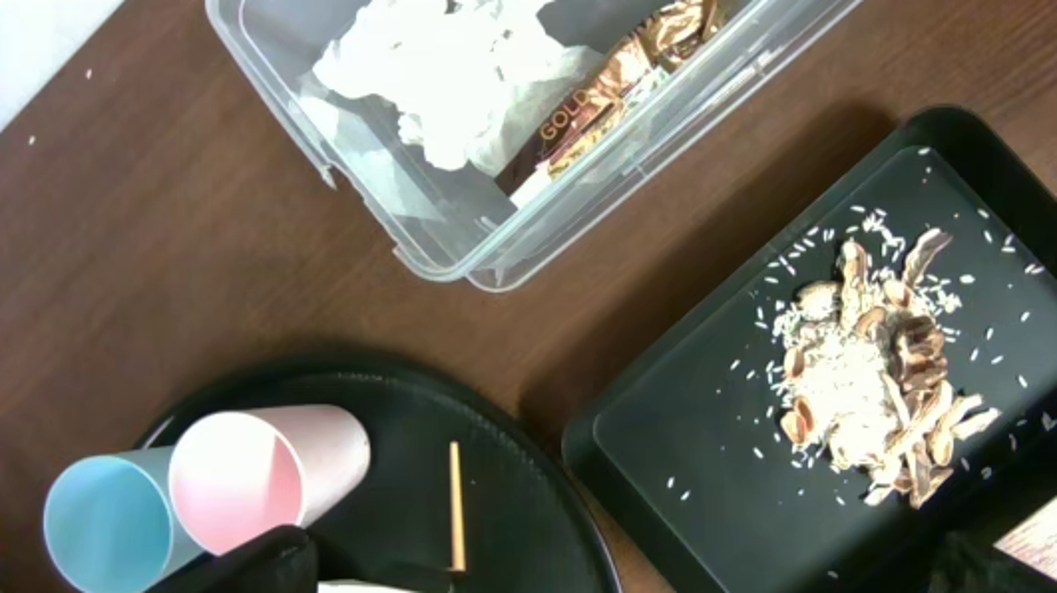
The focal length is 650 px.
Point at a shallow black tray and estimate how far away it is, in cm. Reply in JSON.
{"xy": [795, 566], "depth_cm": 36.8}
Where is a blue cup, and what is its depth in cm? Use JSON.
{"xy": [118, 544], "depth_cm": 34.6}
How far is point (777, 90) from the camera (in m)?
0.363
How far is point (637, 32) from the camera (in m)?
0.336
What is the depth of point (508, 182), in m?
0.344
